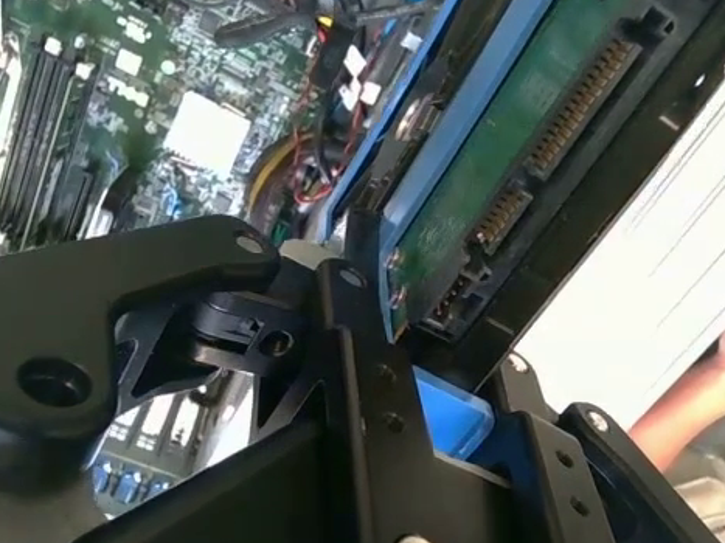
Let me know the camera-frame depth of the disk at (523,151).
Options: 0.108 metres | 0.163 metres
0.108 metres
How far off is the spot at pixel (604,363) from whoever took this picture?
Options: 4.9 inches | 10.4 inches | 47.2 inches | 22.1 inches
22.1 inches
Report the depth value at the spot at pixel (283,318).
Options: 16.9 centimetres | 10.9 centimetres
10.9 centimetres
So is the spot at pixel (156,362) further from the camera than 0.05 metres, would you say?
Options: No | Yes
Yes
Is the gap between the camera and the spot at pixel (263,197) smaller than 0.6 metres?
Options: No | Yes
Yes
